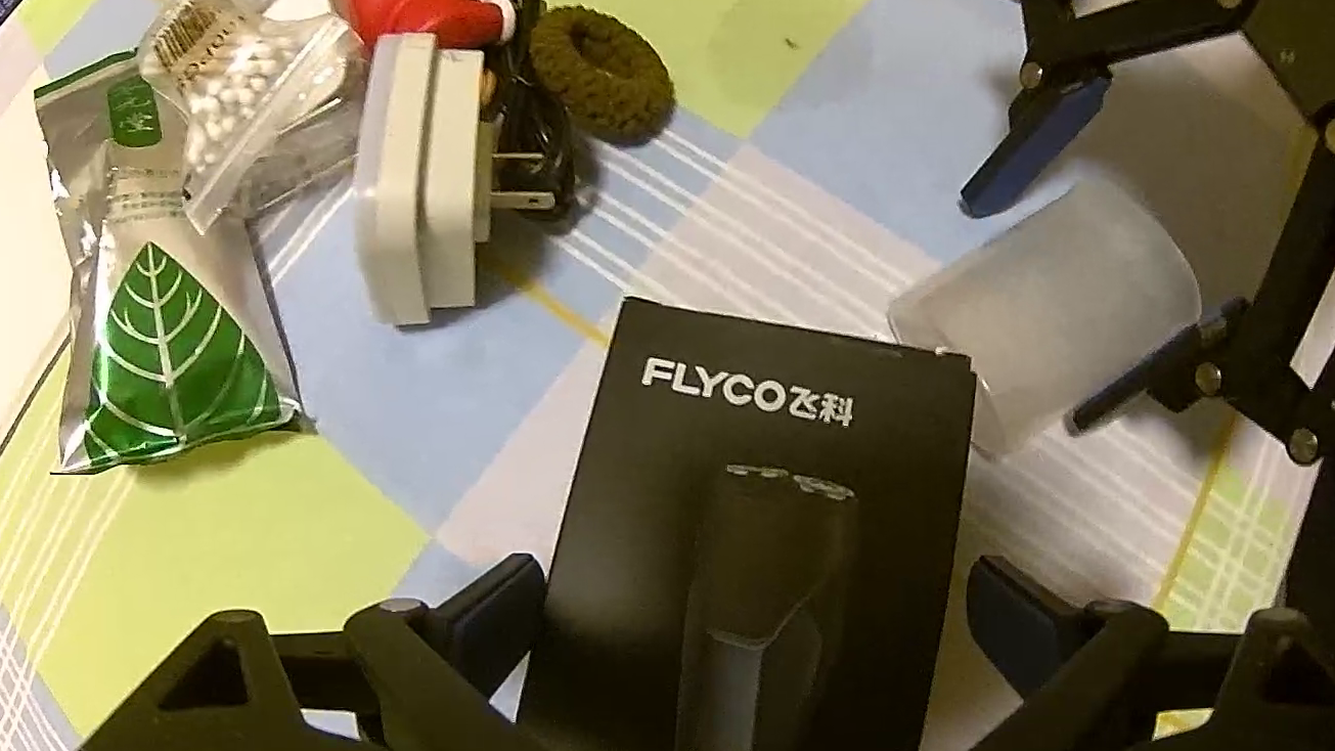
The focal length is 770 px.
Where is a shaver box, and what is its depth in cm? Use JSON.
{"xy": [753, 566], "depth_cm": 13.7}
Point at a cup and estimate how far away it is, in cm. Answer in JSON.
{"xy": [1054, 307], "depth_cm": 20.8}
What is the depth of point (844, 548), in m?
0.140
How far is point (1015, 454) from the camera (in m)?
0.202
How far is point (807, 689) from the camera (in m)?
0.132
